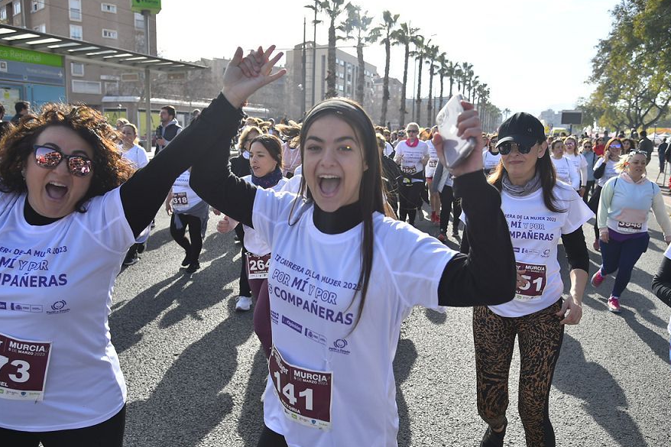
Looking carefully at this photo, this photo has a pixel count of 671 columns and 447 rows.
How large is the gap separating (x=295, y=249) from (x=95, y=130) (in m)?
1.10

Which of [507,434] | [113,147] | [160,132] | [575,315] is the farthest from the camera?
[160,132]

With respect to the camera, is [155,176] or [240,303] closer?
[155,176]

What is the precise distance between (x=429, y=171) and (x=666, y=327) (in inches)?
229

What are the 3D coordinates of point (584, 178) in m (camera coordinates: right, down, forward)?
(5.90, -1.07, 11.38)

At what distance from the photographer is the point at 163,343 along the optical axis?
15.9ft

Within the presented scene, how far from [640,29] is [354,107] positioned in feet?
79.0

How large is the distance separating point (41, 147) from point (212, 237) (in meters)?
7.88

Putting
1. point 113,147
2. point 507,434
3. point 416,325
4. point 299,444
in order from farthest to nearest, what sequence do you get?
point 416,325, point 507,434, point 113,147, point 299,444

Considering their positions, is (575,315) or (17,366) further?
(575,315)

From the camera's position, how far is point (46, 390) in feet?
6.20

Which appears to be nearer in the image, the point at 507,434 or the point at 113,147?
the point at 113,147

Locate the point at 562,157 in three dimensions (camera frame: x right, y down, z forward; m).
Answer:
(4.12, -1.19, 8.70)

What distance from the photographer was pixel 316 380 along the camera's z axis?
1.78 meters

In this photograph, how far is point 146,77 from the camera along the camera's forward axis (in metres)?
16.8

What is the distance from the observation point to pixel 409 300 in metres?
1.68

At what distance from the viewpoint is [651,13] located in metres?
19.9

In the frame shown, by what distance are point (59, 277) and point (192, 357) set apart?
9.65ft

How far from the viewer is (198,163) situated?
6.47 feet

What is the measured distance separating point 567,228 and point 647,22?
22.1 metres

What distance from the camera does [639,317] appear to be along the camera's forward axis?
5949 mm

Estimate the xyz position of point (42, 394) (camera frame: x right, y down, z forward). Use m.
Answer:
(-1.13, 0.66, 1.88)

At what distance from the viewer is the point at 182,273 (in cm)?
714
